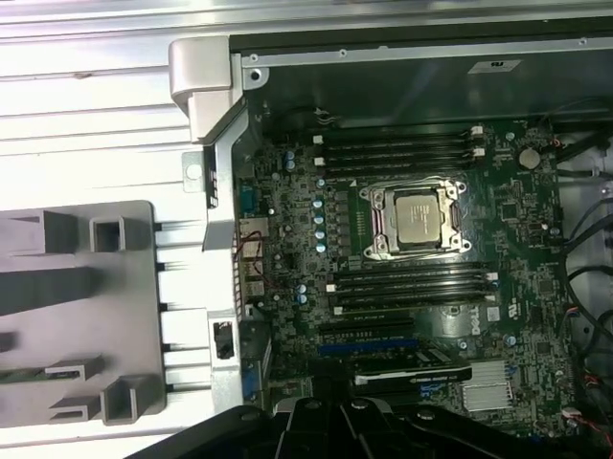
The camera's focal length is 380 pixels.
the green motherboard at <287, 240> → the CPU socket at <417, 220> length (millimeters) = 122
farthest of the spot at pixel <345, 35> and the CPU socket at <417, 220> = CPU socket at <417, 220>
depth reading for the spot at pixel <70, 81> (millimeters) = 378
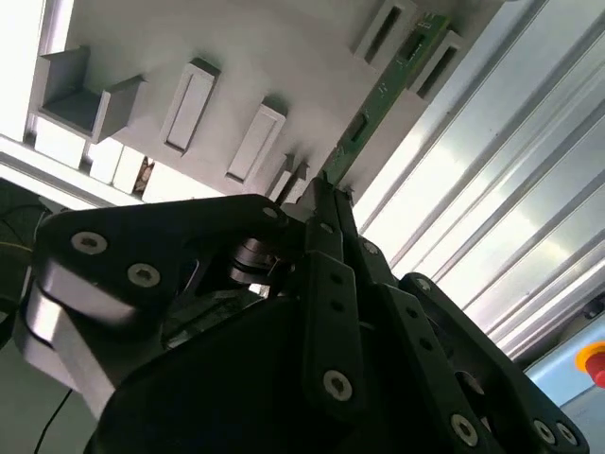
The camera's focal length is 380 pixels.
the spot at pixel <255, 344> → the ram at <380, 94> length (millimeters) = 126
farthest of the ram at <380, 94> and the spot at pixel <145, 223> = ram at <380, 94>
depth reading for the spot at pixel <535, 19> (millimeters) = 210
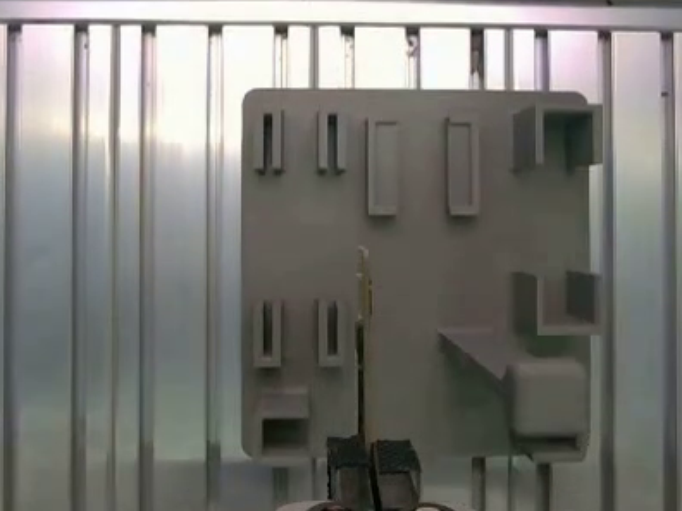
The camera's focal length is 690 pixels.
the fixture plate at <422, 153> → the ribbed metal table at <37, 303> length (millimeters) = 245
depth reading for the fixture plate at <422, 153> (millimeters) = 403
